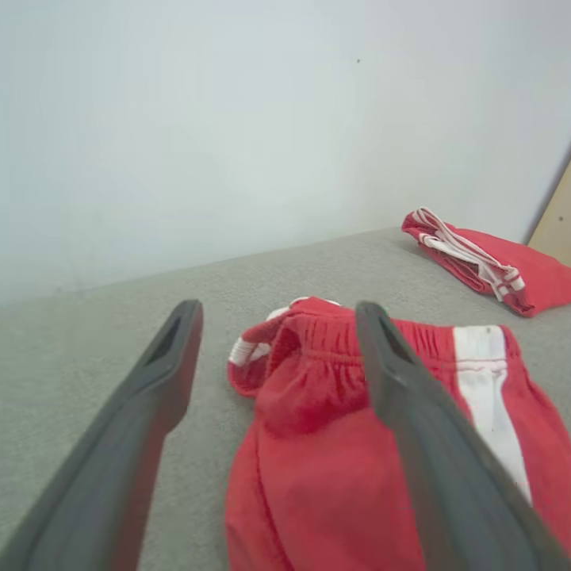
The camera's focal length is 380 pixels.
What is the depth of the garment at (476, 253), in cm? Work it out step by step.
True size ≈ 20.1 cm
Endpoints: (407, 216), (568, 303)
Size in the image = sqrt((568 - 407)^2 + (303 - 216)^2) = 183 px
Depth = focal length * true size / size in the image = 380 * 20.1 / 183 = 41.7 cm
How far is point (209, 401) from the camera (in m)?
0.226
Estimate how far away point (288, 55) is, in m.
0.497
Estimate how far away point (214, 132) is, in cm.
49.7
